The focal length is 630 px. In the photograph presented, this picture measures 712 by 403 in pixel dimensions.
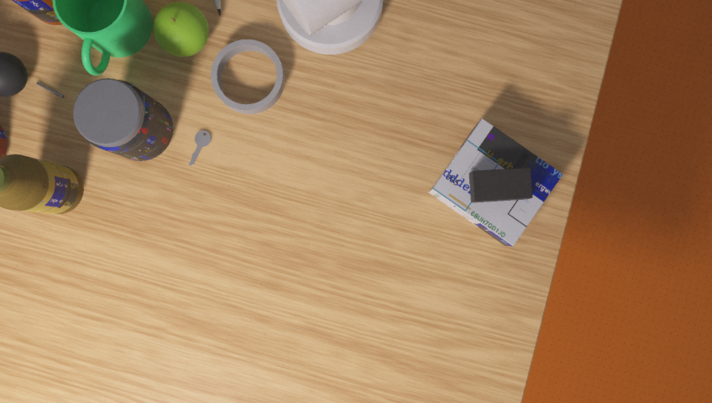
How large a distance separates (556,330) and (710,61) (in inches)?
32.27

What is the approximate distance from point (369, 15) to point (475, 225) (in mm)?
297

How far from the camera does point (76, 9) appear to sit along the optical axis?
0.797 metres

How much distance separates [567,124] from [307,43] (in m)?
0.348

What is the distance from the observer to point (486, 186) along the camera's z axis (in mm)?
741

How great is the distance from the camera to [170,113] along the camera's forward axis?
82.4 cm

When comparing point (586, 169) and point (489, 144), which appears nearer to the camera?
point (489, 144)

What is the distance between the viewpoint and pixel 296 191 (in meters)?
0.816

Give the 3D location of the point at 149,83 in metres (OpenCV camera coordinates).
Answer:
(-0.269, -0.154, 0.827)

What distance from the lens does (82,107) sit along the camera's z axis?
70.6 cm

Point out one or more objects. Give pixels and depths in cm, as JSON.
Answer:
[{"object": "key", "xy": [201, 143], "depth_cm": 81.8}, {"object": "box", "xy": [494, 156], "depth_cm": 77.0}]

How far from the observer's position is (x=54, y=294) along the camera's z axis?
811 millimetres

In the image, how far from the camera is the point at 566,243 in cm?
164.9

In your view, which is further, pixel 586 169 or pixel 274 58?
pixel 586 169

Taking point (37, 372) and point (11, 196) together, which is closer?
point (11, 196)

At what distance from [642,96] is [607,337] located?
25.10 inches

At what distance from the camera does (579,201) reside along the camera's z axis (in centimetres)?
165.5

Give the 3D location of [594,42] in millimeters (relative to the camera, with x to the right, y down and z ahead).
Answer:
(311, -207, 825)
